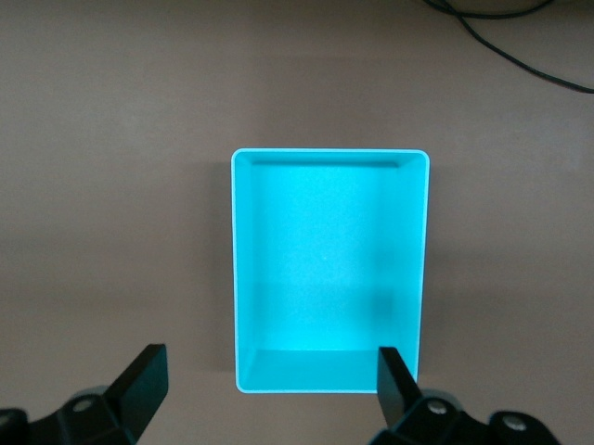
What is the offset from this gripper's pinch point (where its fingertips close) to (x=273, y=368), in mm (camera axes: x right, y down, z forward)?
(-27, 149, 353)

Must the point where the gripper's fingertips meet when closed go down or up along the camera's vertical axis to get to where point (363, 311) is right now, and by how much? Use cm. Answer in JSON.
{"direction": "down", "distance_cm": 7.5}

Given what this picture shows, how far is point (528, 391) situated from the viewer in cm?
56.3

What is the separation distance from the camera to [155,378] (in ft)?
0.455

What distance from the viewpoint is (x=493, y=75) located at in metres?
0.505

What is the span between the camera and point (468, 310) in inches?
21.57

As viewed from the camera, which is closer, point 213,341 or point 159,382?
point 159,382

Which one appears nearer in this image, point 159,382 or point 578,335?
point 159,382

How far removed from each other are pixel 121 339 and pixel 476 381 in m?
0.562

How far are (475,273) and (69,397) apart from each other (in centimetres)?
66.8

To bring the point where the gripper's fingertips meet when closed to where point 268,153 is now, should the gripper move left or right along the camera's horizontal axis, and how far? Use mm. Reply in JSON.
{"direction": "left", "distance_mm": 27}

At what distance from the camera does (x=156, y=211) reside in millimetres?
531

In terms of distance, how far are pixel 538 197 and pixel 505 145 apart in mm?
94

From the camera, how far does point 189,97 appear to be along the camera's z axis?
510 millimetres

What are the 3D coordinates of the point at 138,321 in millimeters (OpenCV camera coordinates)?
(-249, 151, 553)

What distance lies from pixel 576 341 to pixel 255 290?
1.655 feet

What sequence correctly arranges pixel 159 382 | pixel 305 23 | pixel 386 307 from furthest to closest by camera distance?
1. pixel 386 307
2. pixel 305 23
3. pixel 159 382

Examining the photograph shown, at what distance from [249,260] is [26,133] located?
374mm

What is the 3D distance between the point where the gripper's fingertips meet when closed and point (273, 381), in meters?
0.361

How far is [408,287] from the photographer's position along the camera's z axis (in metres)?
0.496

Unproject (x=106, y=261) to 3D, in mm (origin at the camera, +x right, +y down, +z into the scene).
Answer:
(-293, 58, 541)

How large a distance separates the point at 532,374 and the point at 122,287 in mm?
651

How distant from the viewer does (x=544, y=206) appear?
0.528m

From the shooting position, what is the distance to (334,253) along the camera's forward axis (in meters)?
0.539

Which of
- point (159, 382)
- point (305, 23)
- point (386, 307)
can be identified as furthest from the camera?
point (386, 307)

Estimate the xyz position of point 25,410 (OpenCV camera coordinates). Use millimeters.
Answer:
(-439, 299, 571)
